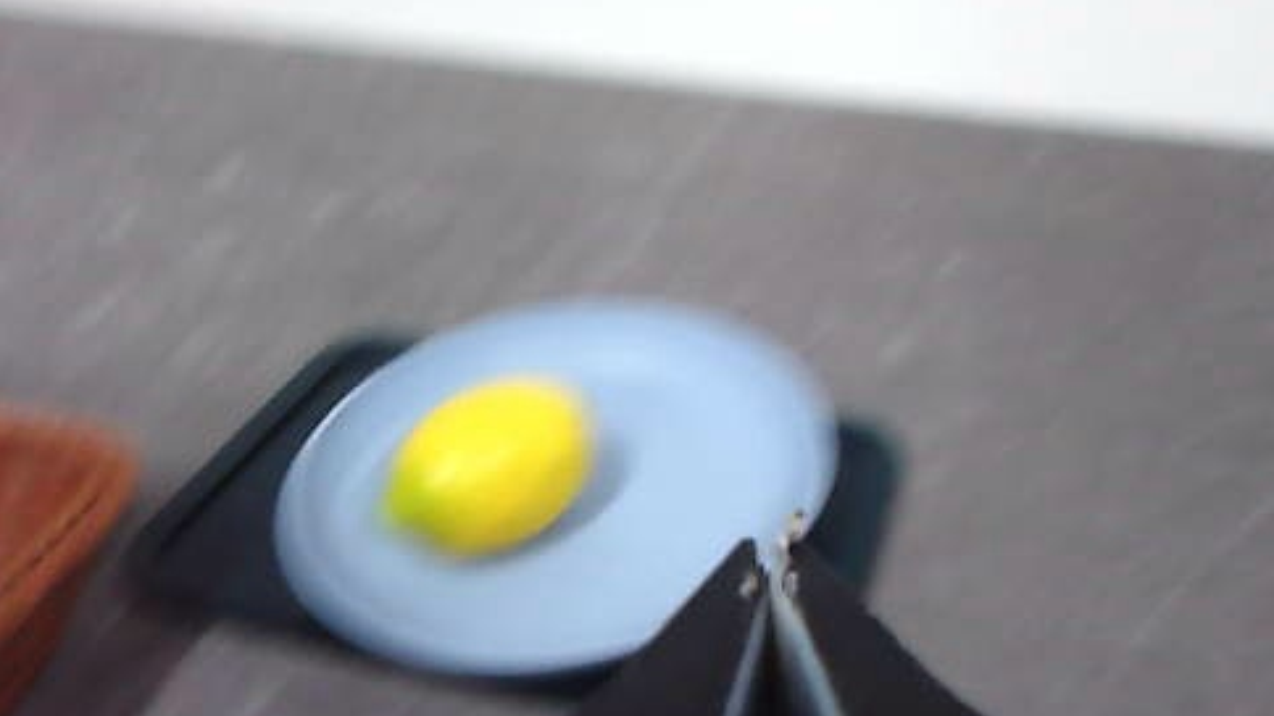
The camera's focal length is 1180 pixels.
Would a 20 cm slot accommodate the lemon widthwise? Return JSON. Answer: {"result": true}
